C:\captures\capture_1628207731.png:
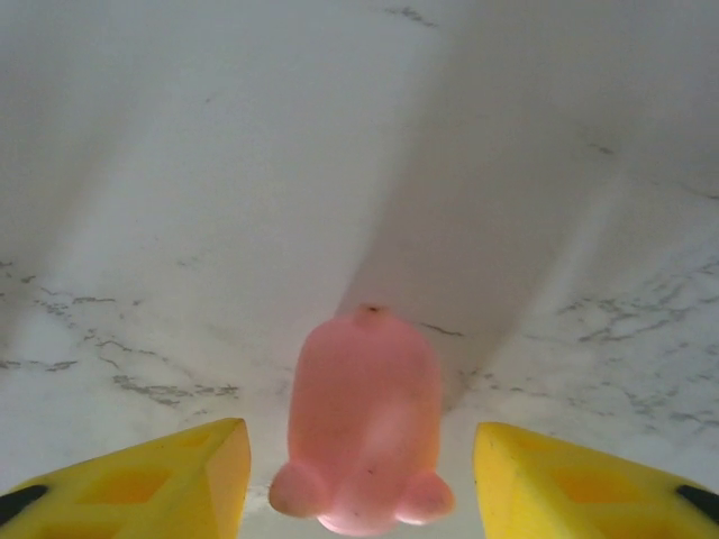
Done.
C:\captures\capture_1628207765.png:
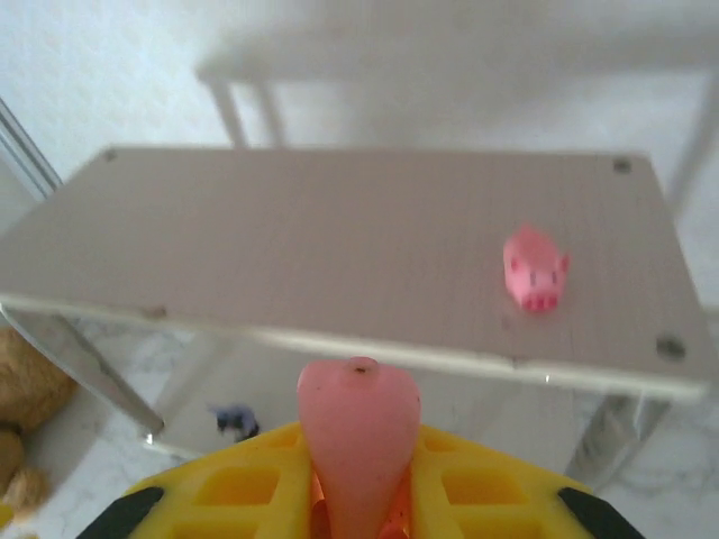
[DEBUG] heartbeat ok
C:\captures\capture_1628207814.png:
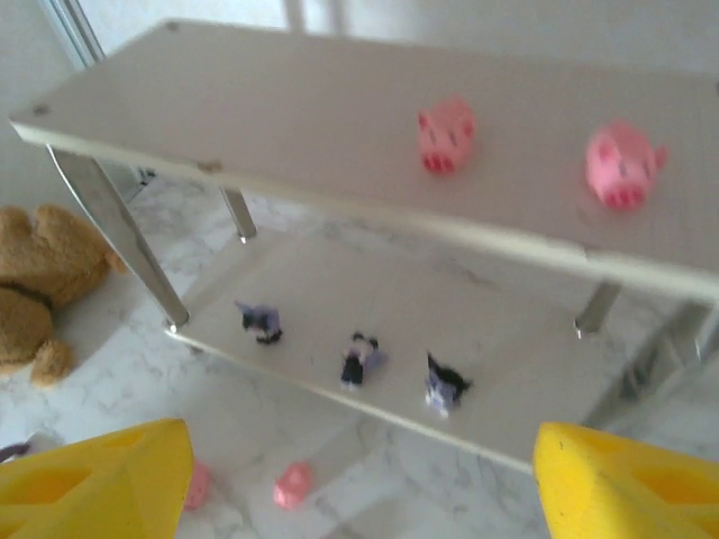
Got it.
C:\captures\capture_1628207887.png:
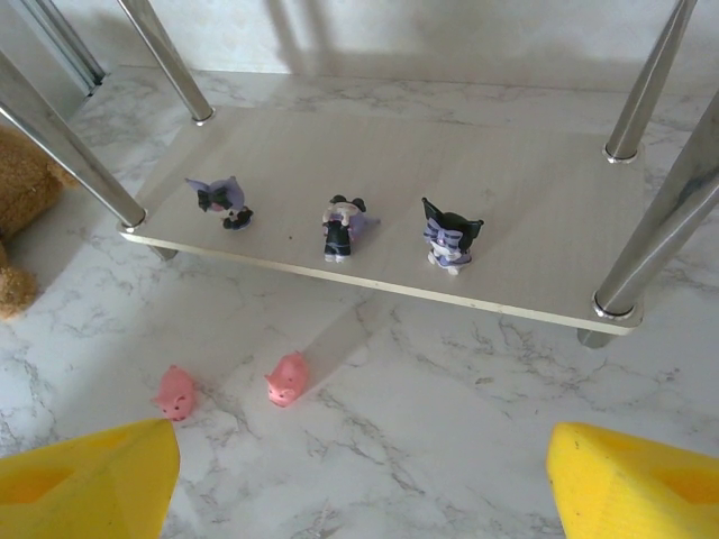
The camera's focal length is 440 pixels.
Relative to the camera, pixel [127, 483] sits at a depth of 7.6 cm.
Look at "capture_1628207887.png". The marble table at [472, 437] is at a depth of 36.6 cm.
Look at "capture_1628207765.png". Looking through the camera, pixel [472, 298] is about 25.6 cm away.
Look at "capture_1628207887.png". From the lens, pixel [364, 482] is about 36.3 cm away.
